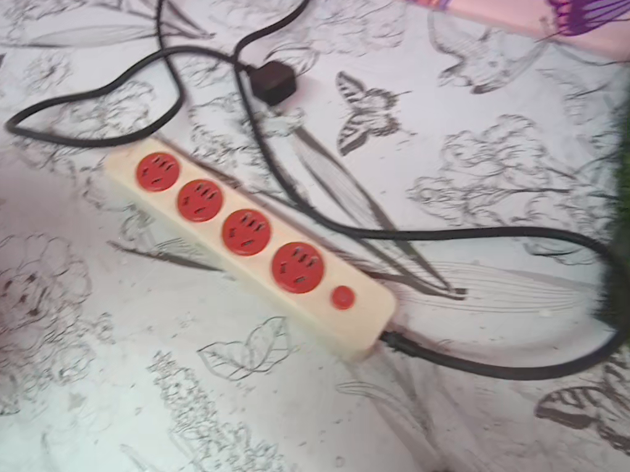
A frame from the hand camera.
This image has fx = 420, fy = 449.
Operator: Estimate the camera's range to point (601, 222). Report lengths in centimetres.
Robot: 36.7
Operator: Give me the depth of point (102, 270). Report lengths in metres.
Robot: 0.303
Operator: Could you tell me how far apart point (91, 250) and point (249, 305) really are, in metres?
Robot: 0.138
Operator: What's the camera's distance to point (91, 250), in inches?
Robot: 12.2
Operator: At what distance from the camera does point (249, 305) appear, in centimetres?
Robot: 30.4
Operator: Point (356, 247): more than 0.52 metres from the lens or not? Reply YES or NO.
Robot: NO
